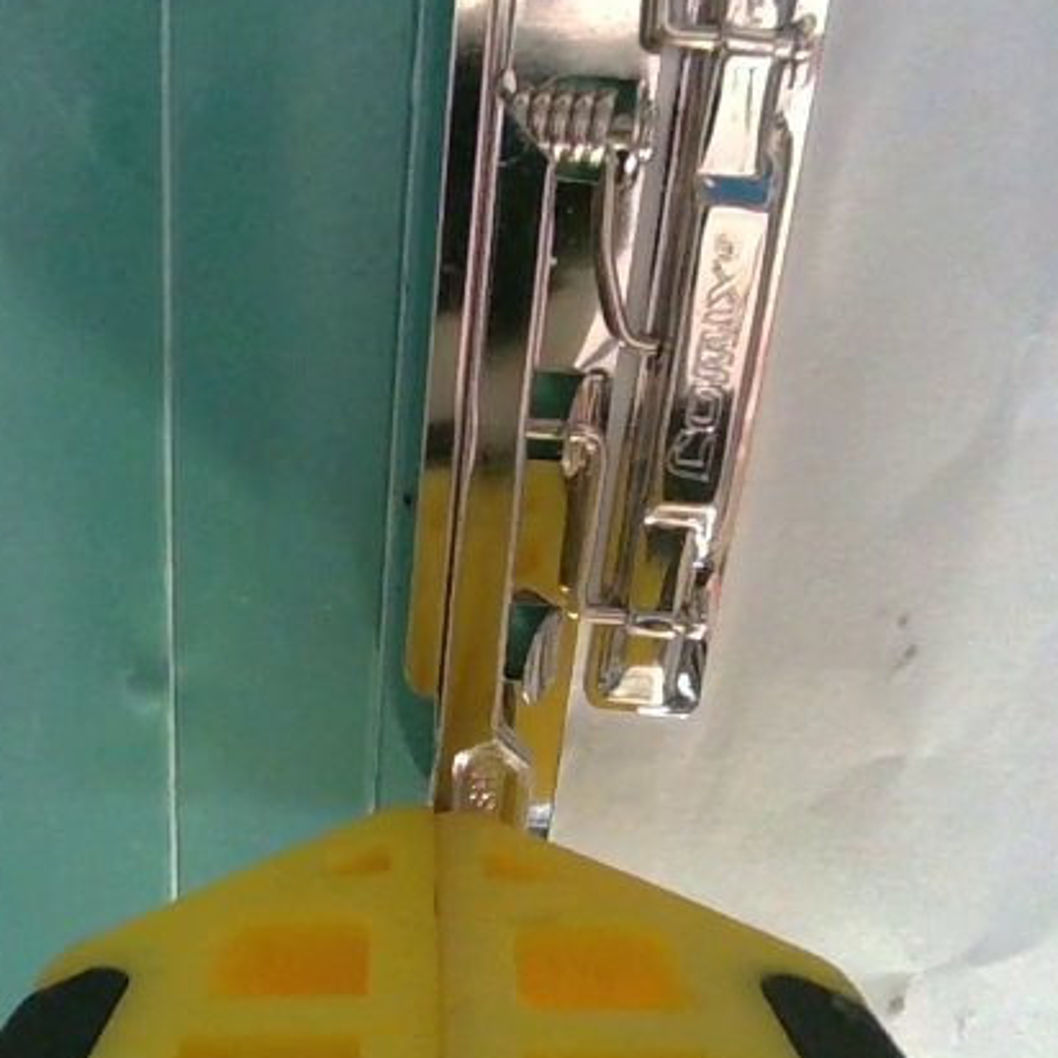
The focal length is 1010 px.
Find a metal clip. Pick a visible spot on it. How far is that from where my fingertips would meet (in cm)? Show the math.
Where the fingertips would meet: at (443, 861), depth ≈ 9.4 cm
Metal clip: at (625, 142), depth ≈ 7.3 cm
Ahead = object depth - fingertip depth = 7.3 - 9.4 = -2.1 cm
Right of the fingertips ≈ 1.3 cm
Down from the fingertips ≈ -6.0 cm
Total distance = √(ahead² + right² + down²) = √((-2.1)² + 1.3² + (-6.0)²) = 6.5 cm
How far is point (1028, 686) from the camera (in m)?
0.098
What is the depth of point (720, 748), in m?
0.099
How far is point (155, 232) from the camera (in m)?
0.083
